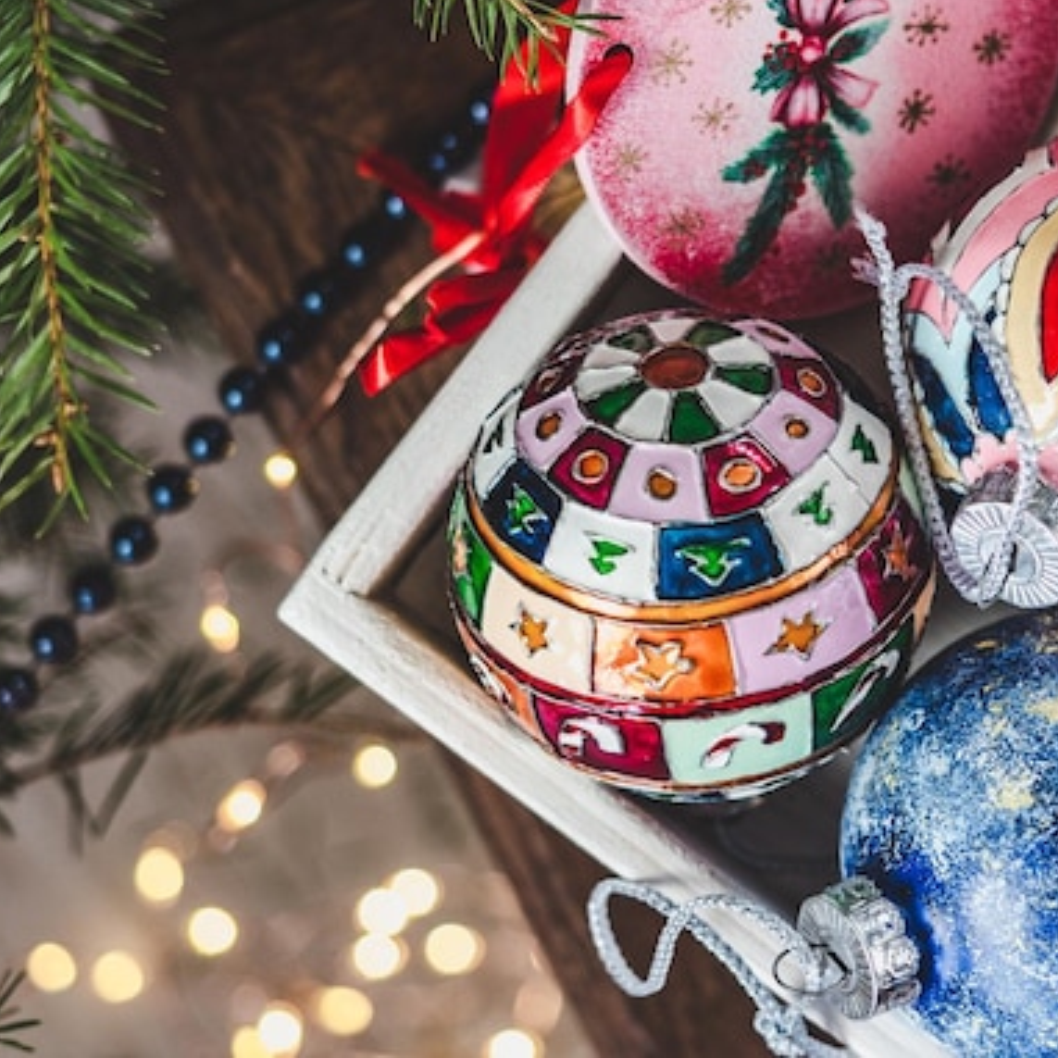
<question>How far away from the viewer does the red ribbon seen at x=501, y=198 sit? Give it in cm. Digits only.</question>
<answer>47.6</answer>
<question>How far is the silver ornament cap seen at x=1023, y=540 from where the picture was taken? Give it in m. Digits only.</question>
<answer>0.407</answer>
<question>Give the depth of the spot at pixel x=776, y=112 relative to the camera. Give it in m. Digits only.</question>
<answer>0.461</answer>
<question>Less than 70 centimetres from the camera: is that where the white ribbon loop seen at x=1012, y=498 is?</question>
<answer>Yes.</answer>
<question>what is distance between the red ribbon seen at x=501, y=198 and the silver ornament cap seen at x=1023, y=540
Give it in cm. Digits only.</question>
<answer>12.9</answer>
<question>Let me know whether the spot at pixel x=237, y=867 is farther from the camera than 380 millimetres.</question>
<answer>Yes.</answer>
